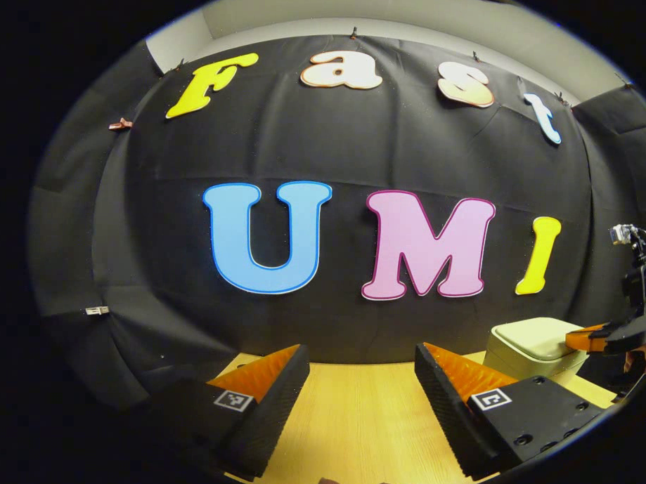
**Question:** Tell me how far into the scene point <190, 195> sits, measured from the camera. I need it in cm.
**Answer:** About 52.9 centimeters

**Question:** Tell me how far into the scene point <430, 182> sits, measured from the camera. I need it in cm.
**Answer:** About 48.0 centimeters

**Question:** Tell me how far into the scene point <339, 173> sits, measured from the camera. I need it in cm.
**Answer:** About 49.9 centimeters

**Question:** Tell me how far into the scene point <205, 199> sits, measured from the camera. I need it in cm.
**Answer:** About 52.3 centimeters

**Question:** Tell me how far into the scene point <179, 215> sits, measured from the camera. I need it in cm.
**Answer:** About 53.6 centimeters

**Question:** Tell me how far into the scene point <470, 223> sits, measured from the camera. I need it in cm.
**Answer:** About 47.1 centimeters

